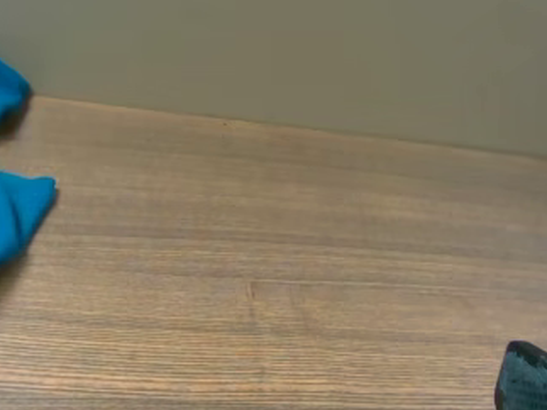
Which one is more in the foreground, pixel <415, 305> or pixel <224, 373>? pixel <224, 373>
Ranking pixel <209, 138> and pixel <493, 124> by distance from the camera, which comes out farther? pixel <493, 124>
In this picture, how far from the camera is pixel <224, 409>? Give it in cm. 30.0
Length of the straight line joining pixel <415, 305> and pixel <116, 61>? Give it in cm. 38.1
